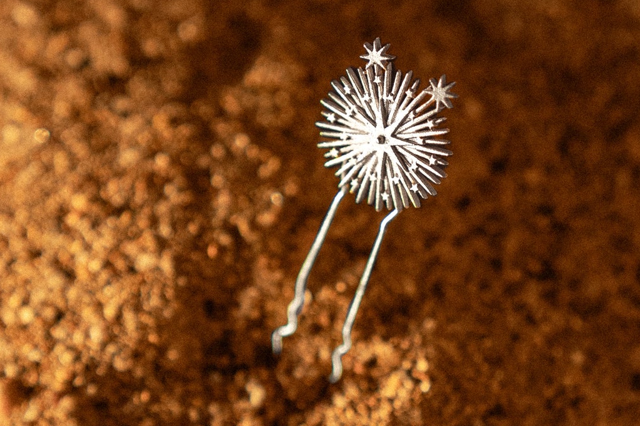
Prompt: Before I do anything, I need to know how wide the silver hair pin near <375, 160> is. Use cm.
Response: 2.1 centimeters

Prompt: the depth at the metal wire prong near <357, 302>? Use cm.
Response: 22.9 centimeters

